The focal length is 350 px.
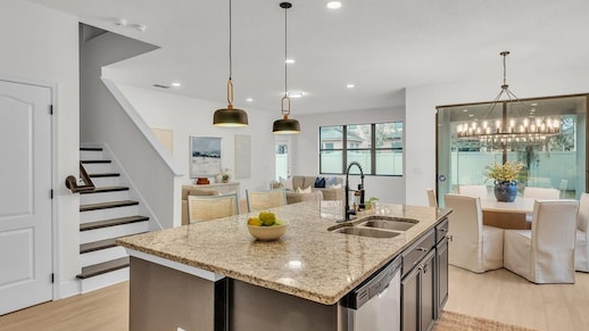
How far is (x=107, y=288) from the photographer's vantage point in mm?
3672

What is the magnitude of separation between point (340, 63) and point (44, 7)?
132 inches

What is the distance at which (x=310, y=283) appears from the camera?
137cm

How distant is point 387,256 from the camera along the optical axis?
1704 mm

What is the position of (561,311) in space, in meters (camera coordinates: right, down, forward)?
(2.38, 1.29, 3.07)

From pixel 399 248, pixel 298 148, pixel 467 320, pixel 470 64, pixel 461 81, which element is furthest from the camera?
pixel 298 148

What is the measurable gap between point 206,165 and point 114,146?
3077 mm

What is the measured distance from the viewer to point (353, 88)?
6614mm

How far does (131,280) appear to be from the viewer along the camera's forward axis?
204 centimetres

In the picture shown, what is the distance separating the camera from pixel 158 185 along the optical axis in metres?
4.52

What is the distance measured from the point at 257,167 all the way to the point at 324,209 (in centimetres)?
644

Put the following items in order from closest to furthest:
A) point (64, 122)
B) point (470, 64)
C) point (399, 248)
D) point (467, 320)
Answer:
1. point (399, 248)
2. point (467, 320)
3. point (64, 122)
4. point (470, 64)

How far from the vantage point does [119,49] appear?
15.9ft

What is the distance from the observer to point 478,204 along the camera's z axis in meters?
3.93

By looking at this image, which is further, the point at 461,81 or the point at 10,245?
the point at 461,81

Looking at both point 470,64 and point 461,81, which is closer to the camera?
point 470,64

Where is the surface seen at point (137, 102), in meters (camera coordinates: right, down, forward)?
(-3.03, -1.21, 6.82)

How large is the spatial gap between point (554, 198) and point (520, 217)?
0.84 m

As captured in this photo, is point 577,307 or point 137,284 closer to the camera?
point 137,284

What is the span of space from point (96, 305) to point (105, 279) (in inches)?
18.7

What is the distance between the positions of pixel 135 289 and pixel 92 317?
1.40 m

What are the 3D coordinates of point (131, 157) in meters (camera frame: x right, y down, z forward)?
(-2.24, -0.11, 4.90)

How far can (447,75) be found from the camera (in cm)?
549
